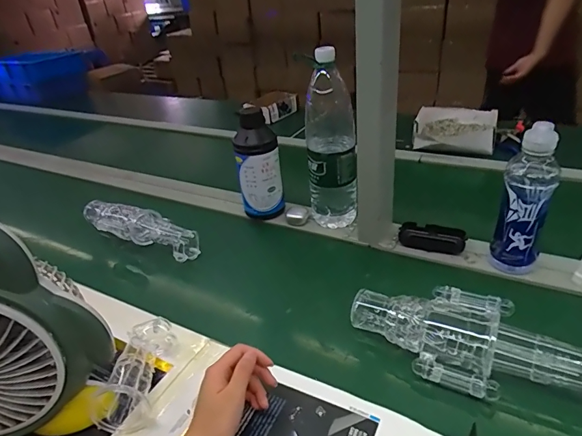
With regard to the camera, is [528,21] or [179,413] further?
[528,21]

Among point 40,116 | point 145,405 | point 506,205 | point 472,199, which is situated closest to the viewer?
point 145,405

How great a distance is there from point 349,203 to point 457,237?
206 mm

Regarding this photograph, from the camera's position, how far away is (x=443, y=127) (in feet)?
3.633

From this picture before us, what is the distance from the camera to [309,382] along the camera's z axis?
0.499m

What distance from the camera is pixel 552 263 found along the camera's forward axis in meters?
0.629

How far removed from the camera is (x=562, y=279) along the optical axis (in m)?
0.623

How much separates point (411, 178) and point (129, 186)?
2.427 feet

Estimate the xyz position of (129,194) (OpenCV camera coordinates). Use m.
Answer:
(-0.432, -0.063, 1.084)

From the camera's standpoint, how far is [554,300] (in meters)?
0.589

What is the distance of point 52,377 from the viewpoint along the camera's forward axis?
0.438 metres

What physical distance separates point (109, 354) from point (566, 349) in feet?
1.746

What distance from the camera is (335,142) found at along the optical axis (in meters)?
0.733

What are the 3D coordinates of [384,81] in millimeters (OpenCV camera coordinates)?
(136, -198, 590)

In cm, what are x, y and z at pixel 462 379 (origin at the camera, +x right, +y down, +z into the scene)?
(20.2, 19.1, 47.9)

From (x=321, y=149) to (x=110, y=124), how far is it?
4.429 feet

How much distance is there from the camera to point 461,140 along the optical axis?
100.9 cm

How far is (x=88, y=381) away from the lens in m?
0.487

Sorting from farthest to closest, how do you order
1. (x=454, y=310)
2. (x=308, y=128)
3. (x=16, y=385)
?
(x=308, y=128) > (x=454, y=310) > (x=16, y=385)

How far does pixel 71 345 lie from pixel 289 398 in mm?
259

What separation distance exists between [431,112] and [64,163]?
111.2cm

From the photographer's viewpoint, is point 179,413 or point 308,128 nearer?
point 179,413

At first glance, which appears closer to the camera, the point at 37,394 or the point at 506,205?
the point at 37,394
